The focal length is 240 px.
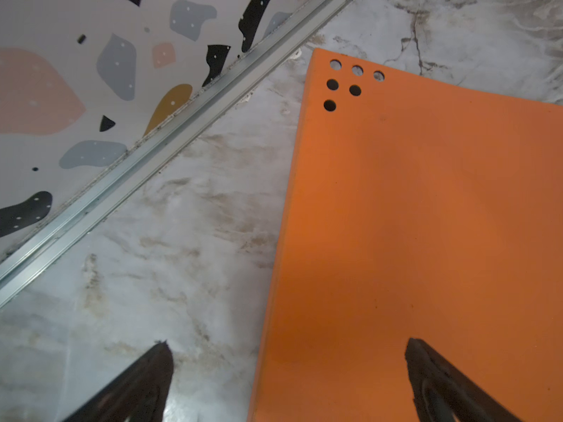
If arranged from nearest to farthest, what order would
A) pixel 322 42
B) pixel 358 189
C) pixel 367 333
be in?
pixel 367 333
pixel 358 189
pixel 322 42

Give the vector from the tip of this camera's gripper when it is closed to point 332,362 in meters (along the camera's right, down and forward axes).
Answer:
(0.024, 0.017, 0.025)

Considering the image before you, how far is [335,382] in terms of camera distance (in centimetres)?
11.4

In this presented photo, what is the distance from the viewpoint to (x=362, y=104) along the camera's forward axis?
0.513 feet

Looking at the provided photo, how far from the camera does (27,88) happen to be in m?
0.146

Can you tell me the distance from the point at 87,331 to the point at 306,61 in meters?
0.223

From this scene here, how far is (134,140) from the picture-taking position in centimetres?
21.6

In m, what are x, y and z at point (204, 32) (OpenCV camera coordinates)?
(-0.063, -0.137, 0.203)

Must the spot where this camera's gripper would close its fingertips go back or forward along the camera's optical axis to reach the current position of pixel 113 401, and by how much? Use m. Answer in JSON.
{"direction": "back", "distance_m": 0.028}

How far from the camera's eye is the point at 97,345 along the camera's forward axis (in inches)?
5.33

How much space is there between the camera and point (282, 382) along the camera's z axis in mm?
111

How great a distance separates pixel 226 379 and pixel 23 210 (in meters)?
0.194

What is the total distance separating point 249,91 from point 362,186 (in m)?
0.108

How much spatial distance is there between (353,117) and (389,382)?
14.5cm

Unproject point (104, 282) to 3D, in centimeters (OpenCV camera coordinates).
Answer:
(-10.7, 4.1, 14.5)

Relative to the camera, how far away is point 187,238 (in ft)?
0.494

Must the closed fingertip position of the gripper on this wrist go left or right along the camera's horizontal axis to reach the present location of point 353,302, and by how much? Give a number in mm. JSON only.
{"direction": "right", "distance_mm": 36}

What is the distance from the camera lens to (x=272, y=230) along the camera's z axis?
0.493ft

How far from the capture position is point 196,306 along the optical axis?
139 mm

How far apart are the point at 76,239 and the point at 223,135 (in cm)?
11.2

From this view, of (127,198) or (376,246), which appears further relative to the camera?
(127,198)

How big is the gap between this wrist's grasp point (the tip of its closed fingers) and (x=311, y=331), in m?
0.029

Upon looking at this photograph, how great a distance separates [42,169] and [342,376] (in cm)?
23.8

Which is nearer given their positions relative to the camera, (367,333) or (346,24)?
(367,333)

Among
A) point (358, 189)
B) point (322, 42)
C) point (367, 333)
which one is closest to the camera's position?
point (367, 333)

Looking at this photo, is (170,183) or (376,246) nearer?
(376,246)

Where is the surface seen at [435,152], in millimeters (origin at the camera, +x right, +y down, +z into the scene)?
(101, -35, 153)
